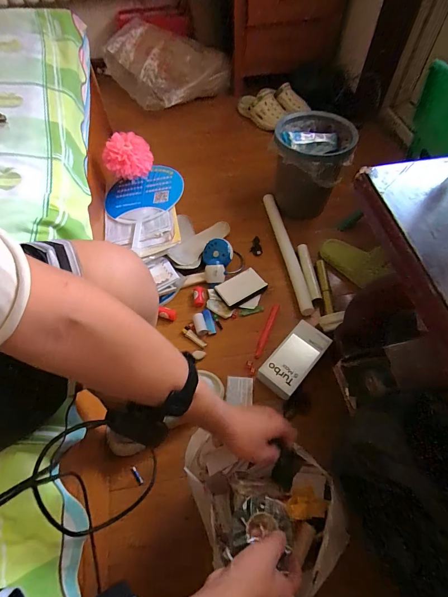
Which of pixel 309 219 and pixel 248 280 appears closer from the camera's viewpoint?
pixel 248 280

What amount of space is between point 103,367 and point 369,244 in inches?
34.00

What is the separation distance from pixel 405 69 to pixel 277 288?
1.099m

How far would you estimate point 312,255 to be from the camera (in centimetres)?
105.7

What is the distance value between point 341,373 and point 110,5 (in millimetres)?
1836

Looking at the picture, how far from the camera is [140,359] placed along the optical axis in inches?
11.56

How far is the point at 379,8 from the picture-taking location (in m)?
1.107

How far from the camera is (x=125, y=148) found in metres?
0.935

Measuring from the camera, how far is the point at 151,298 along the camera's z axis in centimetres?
38.7

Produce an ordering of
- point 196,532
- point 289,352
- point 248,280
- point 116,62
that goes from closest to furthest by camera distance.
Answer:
point 196,532 < point 289,352 < point 248,280 < point 116,62

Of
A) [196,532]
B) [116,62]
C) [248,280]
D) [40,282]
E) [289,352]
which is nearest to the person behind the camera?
[40,282]

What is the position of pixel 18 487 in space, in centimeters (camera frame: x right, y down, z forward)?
(-23.5, 21.7, 35.7)

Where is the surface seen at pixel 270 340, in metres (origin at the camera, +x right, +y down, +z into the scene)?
(0.126, 0.114, 0.853)

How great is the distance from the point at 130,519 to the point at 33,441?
15.74 inches

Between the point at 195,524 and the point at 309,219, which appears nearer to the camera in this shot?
the point at 195,524

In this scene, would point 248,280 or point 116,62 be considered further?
point 116,62

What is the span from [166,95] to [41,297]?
1479mm

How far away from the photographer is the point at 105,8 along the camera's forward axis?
1.408m

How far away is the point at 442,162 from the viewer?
1.520 ft

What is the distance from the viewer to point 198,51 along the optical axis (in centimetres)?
136.4

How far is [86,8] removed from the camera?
146.6 centimetres

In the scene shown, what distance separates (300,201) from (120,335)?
0.902m

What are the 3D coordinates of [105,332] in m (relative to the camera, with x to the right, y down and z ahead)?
(-0.103, 0.029, 0.271)
